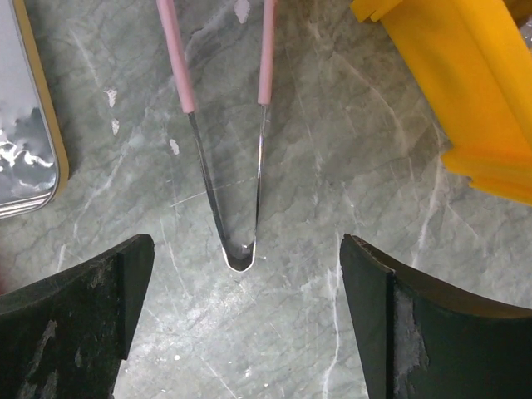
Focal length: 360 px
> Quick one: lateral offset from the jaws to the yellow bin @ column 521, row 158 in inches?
For the yellow bin @ column 521, row 158: 4.0 in right.
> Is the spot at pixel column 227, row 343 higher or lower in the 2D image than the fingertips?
The spot at pixel column 227, row 343 is lower in the 2D image.
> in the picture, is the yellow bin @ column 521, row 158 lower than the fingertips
No.
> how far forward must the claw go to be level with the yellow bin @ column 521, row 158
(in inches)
Around 0.5 in forward.
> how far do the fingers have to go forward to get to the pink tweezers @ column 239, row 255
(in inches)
About 0.9 in, forward only.
